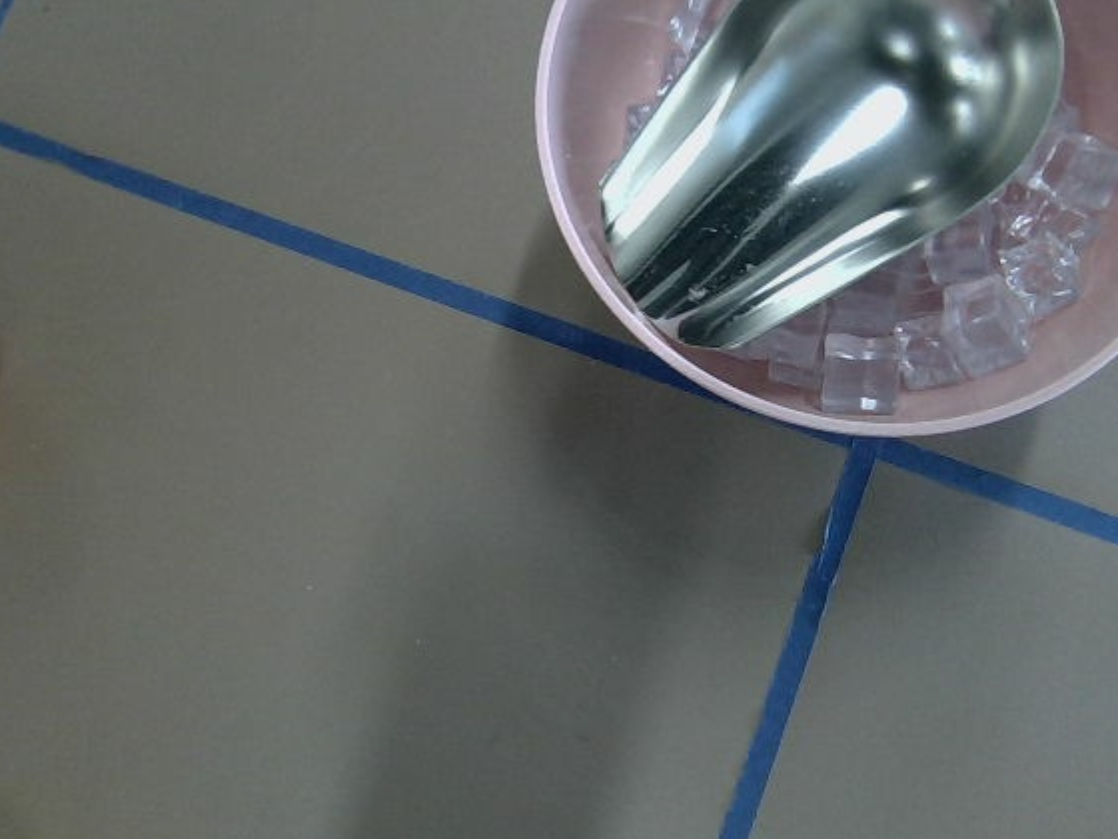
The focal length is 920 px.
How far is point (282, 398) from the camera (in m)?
0.36
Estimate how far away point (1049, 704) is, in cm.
33.3
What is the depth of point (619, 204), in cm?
29.8
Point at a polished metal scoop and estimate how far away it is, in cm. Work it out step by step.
Position in the image: (875, 88)
Endpoints: (738, 1), (975, 204)
Span in the image = sqrt((975 - 738)^2 + (204 - 1)^2) = 312 px
True span: about 9.6 cm
Distance from the camera = focal length * true span / span in the image = 920 * 9.6 / 312 = 28.3 cm
